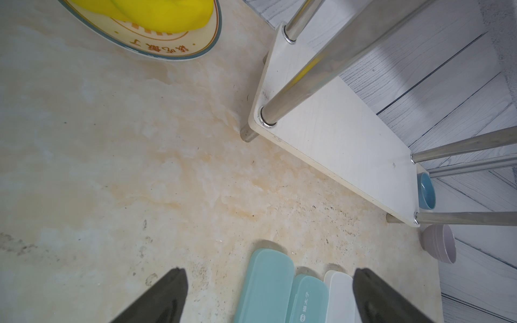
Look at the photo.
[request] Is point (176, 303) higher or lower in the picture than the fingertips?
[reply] lower
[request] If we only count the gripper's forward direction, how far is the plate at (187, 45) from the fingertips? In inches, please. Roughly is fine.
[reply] 9 in
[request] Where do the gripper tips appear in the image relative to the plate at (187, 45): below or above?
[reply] below
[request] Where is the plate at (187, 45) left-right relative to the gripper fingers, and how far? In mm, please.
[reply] 109 mm to the left
